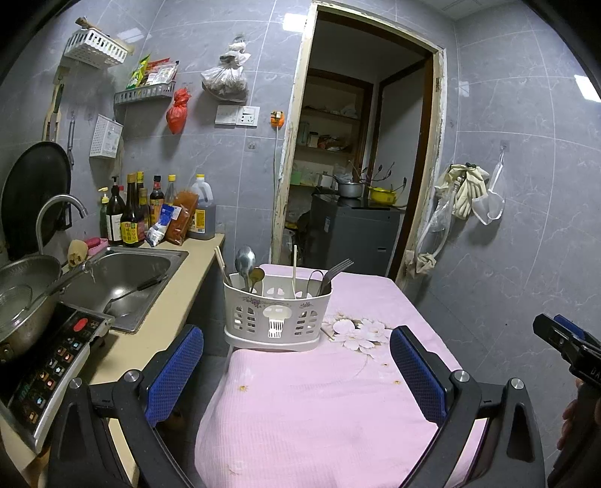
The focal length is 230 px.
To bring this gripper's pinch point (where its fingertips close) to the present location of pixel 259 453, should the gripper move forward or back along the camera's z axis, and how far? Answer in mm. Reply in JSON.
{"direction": "forward", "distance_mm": 87}

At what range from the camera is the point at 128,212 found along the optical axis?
65.0cm

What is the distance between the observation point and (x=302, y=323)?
1.293 feet

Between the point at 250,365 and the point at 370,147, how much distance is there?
2.16m

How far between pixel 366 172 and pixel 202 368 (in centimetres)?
209.6

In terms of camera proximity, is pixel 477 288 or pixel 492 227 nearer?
pixel 492 227

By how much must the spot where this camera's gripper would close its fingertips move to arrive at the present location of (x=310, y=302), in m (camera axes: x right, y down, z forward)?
(0.023, 0.033, 0.246)

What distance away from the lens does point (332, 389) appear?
13.39 inches

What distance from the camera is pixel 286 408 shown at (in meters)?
0.29

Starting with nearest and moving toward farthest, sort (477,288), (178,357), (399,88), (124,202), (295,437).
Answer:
(178,357) → (295,437) → (124,202) → (477,288) → (399,88)

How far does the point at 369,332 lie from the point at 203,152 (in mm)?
857

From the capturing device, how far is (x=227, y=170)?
0.85 m

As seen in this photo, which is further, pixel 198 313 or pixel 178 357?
pixel 198 313

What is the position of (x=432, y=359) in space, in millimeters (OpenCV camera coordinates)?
(55, 39, 76)

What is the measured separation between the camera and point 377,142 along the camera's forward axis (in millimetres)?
1815

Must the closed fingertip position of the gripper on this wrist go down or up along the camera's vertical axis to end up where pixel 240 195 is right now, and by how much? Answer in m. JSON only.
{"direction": "up", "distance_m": 0.302}

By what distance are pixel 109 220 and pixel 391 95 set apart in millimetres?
2145

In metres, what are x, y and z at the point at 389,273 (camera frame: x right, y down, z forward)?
(0.554, 0.070, 1.305)

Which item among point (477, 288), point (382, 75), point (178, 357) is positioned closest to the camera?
point (178, 357)

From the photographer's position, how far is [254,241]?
3.229ft

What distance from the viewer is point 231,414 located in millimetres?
269

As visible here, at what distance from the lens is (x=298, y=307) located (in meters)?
0.37

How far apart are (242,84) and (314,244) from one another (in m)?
1.23

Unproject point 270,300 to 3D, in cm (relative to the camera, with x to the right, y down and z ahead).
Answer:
(-4.1, 6.0, 35.7)

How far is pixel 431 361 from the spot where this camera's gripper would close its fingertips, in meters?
0.08

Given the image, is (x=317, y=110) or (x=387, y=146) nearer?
(x=387, y=146)

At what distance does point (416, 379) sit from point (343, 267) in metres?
0.32
